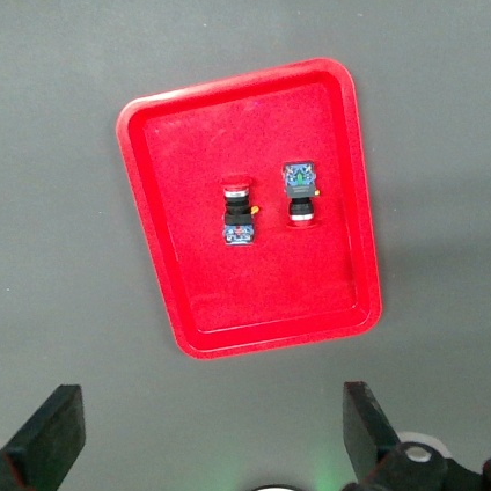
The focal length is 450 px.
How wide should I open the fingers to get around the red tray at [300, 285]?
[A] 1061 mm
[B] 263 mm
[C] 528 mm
B
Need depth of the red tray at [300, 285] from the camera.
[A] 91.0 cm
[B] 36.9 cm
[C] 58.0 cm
C
